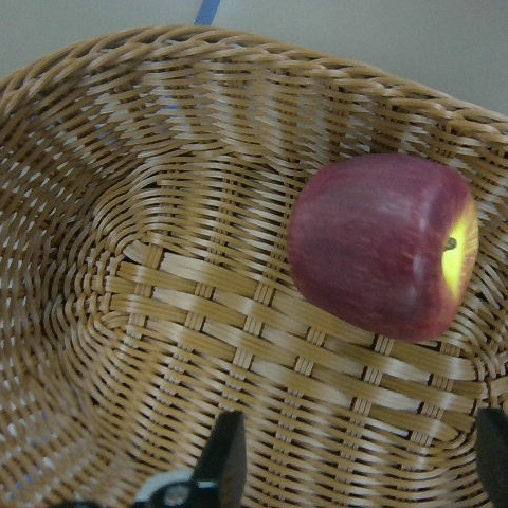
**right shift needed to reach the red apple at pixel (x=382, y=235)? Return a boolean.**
True

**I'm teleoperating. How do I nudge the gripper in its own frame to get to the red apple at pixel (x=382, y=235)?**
Move the gripper 1.1 cm right, 6.1 cm up and 3.7 cm forward.

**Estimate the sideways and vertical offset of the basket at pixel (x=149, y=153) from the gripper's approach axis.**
In the tool frame, pointing the fingers straight at the basket at pixel (x=149, y=153) calls for a shift of 10.4 cm left and 9.9 cm up.

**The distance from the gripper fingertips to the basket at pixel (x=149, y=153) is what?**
18.2 cm from the fingertips.

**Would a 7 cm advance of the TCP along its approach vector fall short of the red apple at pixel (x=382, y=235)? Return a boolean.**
False

